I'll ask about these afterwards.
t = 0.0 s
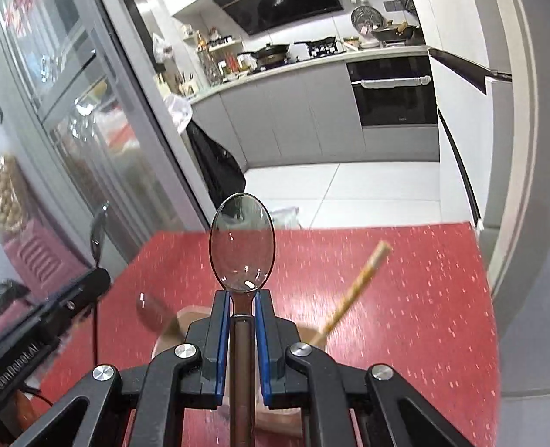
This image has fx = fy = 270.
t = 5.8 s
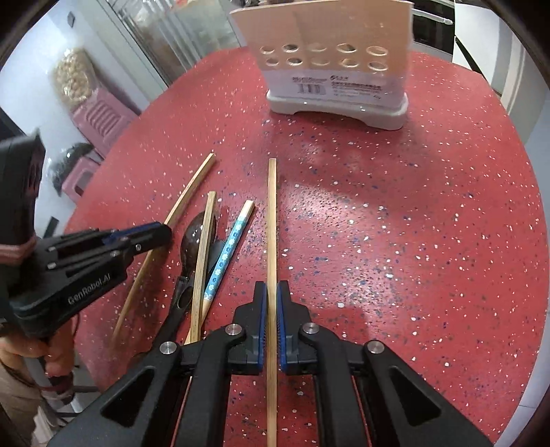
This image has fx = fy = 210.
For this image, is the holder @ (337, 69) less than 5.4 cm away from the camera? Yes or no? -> No.
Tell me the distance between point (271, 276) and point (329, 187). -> 8.2 cm.
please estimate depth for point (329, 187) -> 15.6 cm.
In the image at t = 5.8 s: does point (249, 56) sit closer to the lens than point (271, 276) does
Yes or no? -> No.
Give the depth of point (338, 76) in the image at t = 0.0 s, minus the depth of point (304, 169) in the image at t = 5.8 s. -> 133.6 cm.
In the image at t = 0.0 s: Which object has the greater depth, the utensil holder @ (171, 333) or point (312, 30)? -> Point (312, 30).
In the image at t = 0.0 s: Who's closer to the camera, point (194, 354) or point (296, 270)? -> Point (194, 354).
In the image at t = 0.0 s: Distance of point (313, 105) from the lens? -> 172.1 cm.
